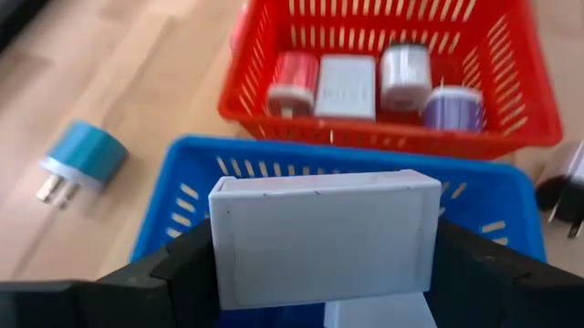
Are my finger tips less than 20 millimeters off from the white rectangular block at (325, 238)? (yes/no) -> No.
